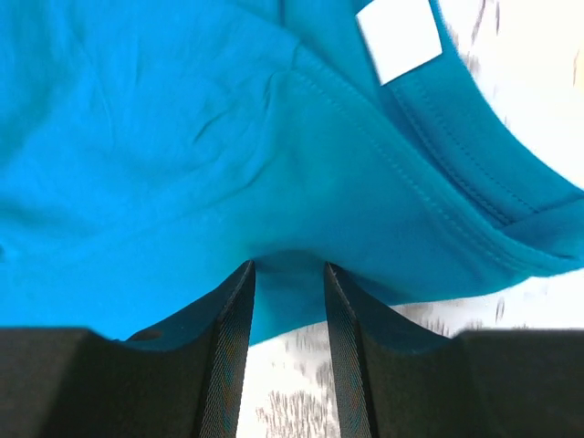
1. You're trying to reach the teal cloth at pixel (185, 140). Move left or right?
left
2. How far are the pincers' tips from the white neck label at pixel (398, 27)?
About 9.7 cm.
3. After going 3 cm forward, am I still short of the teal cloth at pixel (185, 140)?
yes
